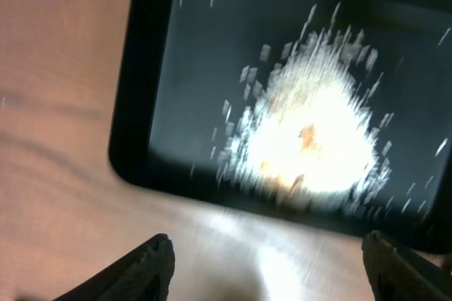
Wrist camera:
in the cam frame, jaws up or down toward the shallow black tray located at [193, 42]
Answer in a sentence.
Answer: The gripper, to aim squarely at the shallow black tray, must move in the image up.
How far does the arm still need to advance before the fingertips are even with the shallow black tray (centimeters)? Answer in a sentence.
Answer: Along where the gripper points, the separation between its tips and the shallow black tray is 16.6 cm.
Looking at the image, how far left or right of the fingertips is the shallow black tray (centimeters)? Answer in a sentence.
Answer: In the left-right direction, the shallow black tray is displaced from the claw by 5.8 cm left.
